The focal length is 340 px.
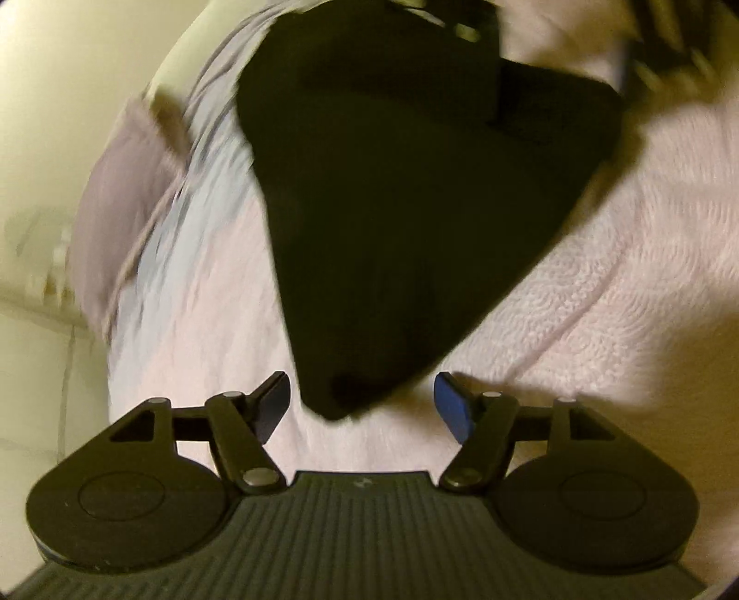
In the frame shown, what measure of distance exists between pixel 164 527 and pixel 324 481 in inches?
1.30

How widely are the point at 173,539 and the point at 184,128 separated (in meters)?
1.076

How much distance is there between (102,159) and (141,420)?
1135 millimetres

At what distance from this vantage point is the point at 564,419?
7.9 centimetres

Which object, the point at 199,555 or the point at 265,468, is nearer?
the point at 199,555

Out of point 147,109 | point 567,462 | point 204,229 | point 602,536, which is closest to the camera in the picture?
point 602,536

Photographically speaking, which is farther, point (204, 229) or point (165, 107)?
point (165, 107)

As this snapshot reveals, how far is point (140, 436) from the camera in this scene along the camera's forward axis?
7.4cm

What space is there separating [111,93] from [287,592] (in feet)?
4.641

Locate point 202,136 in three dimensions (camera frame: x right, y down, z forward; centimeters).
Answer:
(-40.2, -40.4, 68.7)

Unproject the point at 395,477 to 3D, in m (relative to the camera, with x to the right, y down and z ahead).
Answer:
(0.005, 0.035, 0.063)

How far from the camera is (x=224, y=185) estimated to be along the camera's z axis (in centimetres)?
46.1

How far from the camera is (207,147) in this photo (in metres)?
0.623

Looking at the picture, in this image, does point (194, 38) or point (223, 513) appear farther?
point (194, 38)

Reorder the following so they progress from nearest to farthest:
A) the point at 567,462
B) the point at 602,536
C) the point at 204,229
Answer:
the point at 602,536, the point at 567,462, the point at 204,229

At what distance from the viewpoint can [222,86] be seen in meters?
0.747

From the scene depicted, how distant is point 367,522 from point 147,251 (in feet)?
3.012

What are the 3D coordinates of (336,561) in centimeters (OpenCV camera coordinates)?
(-0.5, 3.9, 4.2)

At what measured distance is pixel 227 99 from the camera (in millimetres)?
639

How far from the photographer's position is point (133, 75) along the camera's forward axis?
31.05 inches

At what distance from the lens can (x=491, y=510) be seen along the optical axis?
51 millimetres

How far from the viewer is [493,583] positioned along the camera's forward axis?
0.116 ft

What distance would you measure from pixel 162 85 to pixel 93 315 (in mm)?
815
